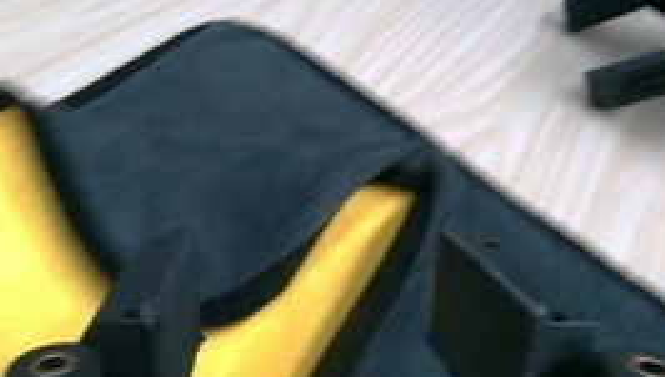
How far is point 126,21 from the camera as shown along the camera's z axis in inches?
10.12

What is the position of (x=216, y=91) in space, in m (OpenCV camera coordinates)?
(-0.051, -0.043, 0.237)

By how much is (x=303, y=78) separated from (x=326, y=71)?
1.4cm

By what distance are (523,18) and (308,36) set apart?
0.154 metres

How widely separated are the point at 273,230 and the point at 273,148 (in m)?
0.047

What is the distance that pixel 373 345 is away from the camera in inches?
6.75

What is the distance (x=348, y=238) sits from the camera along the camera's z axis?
8.01 inches

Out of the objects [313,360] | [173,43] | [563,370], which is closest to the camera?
[563,370]

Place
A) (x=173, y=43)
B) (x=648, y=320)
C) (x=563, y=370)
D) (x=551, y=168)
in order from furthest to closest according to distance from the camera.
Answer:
(x=551, y=168)
(x=173, y=43)
(x=648, y=320)
(x=563, y=370)

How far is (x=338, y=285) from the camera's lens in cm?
18.9

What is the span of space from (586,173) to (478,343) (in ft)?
0.710

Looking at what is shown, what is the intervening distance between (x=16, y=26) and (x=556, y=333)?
25.4 centimetres

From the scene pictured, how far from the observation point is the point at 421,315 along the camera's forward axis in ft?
0.619

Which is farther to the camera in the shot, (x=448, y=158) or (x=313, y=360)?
(x=448, y=158)

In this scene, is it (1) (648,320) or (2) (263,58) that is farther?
(2) (263,58)

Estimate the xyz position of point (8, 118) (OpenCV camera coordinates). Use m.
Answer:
(-0.111, -0.025, 0.177)

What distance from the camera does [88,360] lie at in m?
0.063

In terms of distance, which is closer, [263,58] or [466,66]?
[263,58]

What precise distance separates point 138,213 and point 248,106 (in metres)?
0.079

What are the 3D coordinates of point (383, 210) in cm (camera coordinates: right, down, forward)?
(1.9, 0.9, 21.7)

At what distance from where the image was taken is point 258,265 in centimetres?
17.8

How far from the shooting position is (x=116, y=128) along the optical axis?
0.203 metres

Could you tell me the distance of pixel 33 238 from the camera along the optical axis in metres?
0.156
